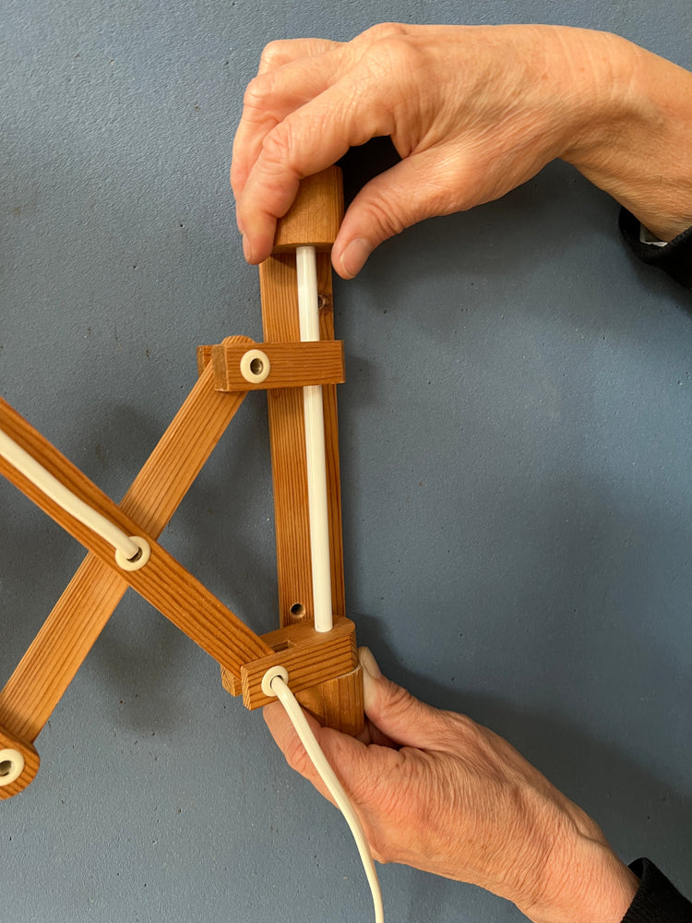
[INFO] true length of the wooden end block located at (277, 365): 5cm
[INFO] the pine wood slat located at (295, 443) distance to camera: 31cm
